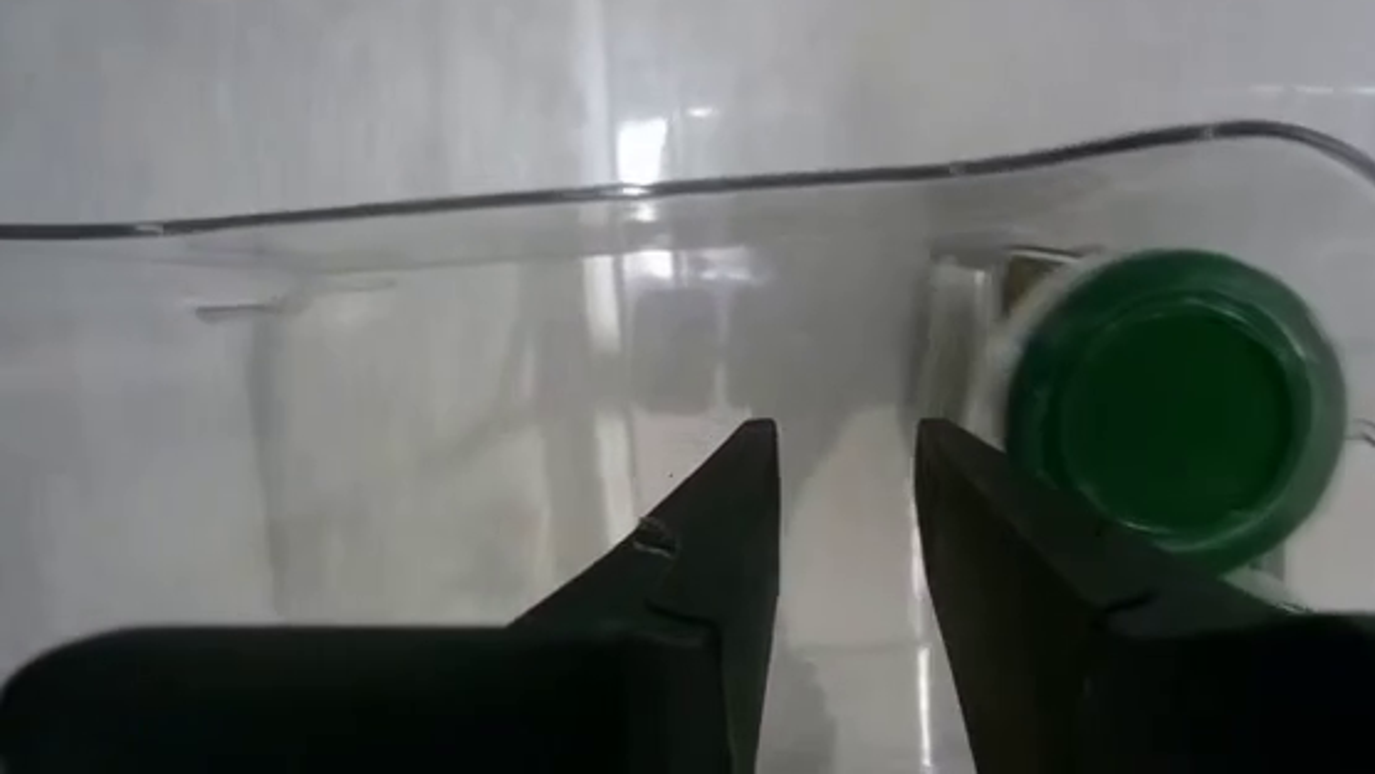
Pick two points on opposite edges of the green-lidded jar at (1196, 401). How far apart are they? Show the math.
Real size ≈ 4.4 cm
Endpoints: (1038, 317), (1333, 473)
Size in pixels = √((1333 - 1038)² + (473 - 317)²) = 334 px
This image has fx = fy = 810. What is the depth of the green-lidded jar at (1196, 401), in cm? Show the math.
Depth = focal length × real size / size in pixels = 810 × 4.4 / 334 = 10.7 cm
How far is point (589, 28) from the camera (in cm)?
21.0
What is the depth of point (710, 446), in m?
0.221
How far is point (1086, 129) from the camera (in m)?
0.211
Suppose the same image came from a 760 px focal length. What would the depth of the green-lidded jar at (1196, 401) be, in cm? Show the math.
Depth = focal length × real size / size in pixels = 760 × 4.4 / 334 = 10.0 cm
